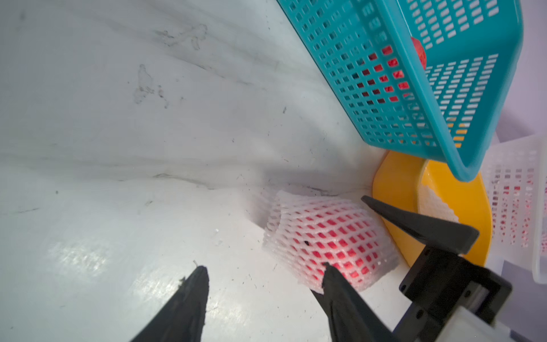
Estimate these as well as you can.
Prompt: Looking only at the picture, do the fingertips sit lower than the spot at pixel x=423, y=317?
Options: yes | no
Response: no

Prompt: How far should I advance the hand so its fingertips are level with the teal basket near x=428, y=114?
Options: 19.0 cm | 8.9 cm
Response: 8.9 cm

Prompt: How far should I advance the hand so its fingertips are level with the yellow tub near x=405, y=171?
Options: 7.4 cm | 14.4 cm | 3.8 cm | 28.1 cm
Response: 14.4 cm

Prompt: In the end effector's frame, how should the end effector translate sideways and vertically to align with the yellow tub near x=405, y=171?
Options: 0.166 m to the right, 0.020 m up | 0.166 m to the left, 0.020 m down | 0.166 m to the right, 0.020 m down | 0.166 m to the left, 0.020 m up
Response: 0.166 m to the right, 0.020 m down

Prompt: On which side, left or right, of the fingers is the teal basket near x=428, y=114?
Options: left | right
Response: right

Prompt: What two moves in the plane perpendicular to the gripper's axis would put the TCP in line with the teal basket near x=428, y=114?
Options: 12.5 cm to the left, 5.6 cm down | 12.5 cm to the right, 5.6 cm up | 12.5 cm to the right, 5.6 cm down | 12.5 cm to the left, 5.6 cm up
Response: 12.5 cm to the right, 5.6 cm up

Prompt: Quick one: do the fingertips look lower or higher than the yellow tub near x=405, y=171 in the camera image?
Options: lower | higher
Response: lower

